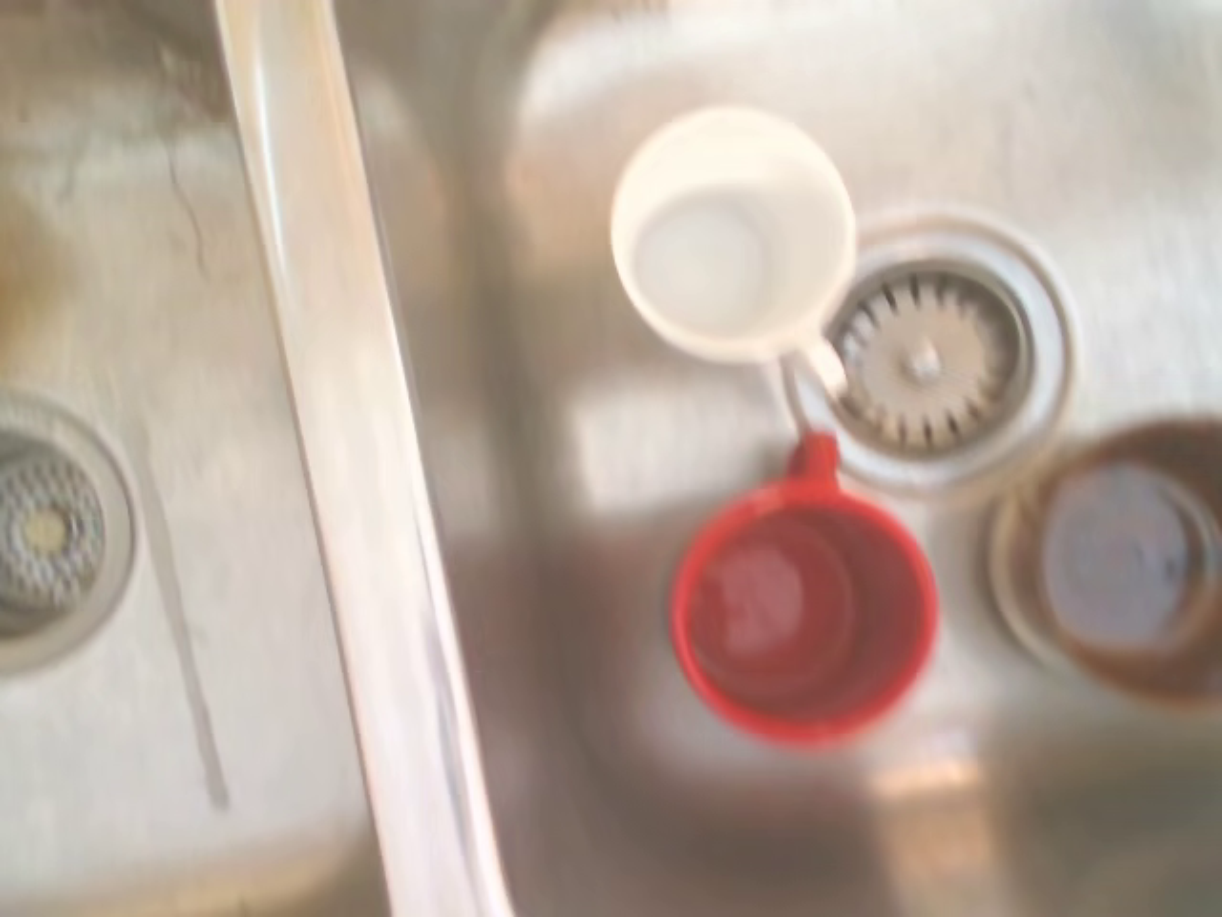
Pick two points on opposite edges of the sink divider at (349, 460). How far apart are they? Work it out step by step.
Actual size ≈ 2.7 cm
Edges: (307, 469), (418, 447)
Size in the image = sqrt((418 - 307)^2 + (469 - 447)^2) = 113 px
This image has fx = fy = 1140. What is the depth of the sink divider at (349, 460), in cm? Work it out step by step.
Depth = focal length * actual size / size in the image = 1140 * 2.7 / 113 = 27.2 cm
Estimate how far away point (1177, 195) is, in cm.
49.2
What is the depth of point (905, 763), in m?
0.499
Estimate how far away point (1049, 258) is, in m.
0.493
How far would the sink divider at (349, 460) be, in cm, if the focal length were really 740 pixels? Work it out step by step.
Depth = focal length * actual size / size in the image = 740 * 2.7 / 113 = 17.7 cm
